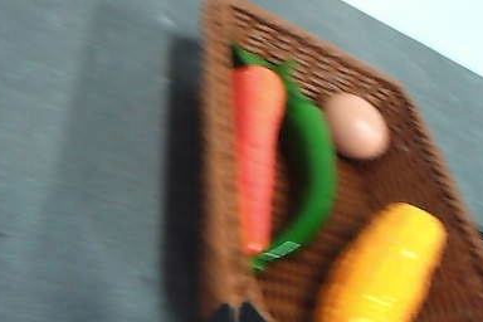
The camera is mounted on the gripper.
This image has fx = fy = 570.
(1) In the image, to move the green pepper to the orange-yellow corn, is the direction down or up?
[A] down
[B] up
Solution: [A]
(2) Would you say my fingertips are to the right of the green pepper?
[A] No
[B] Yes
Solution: [A]
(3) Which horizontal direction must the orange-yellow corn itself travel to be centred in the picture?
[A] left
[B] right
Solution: [A]
